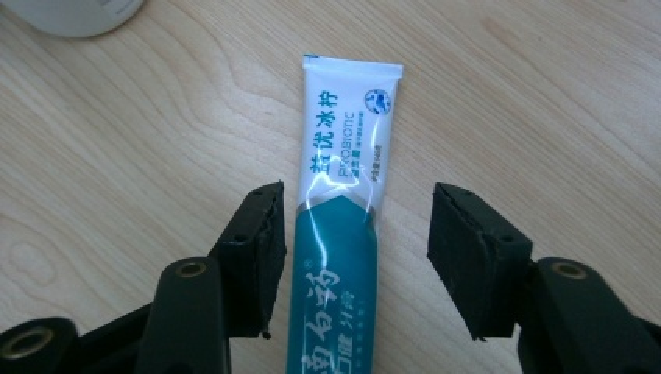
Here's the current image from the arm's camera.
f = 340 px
What's the z-distance of the toothpaste tube at [343, 194] from the camera?
13.6 centimetres
Depth estimate for the point at [145, 44], please.
16.7 centimetres
How far do you reckon the point at [653, 179] is from the toothpaste tube at [343, 194]?
14.7 centimetres
